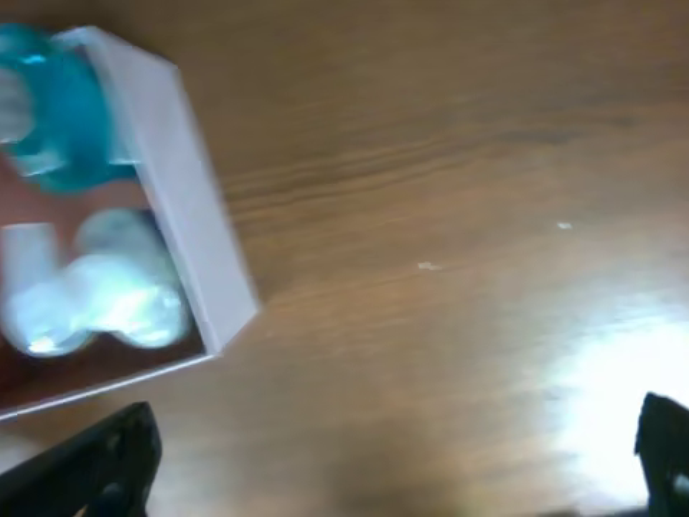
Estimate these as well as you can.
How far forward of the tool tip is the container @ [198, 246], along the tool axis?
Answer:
Approximately 195 millimetres.
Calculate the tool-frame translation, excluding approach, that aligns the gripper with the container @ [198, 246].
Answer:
Go 115 millimetres to the left and 44 millimetres down.
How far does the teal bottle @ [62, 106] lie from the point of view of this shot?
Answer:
I'd estimate 218 millimetres.
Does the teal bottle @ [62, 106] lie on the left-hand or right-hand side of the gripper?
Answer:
Going by the photo, left.
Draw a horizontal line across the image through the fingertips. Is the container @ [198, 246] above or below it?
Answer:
The container @ [198, 246] appears above the fingertips in the image.
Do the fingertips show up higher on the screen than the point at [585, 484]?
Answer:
Yes.
